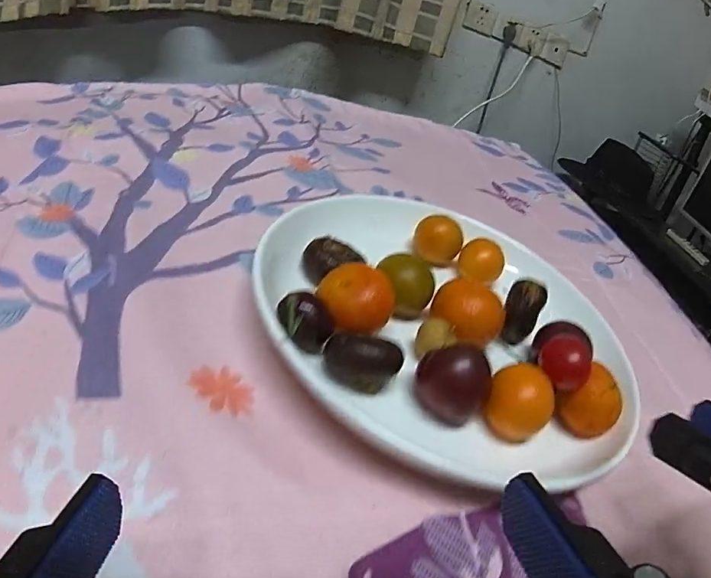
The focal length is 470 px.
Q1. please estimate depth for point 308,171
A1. 435mm

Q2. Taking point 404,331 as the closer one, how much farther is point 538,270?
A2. 79mm

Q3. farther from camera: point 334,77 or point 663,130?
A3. point 663,130

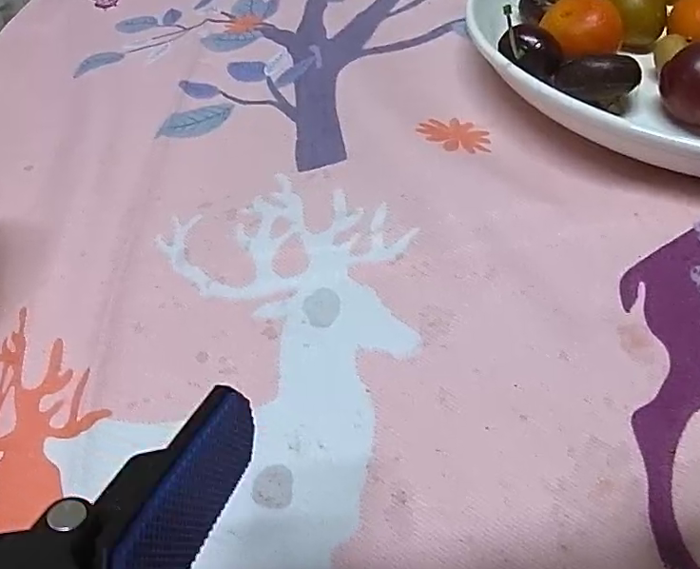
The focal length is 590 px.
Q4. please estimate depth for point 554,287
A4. 191mm

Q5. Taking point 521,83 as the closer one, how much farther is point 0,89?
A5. 158mm

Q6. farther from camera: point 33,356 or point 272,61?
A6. point 272,61

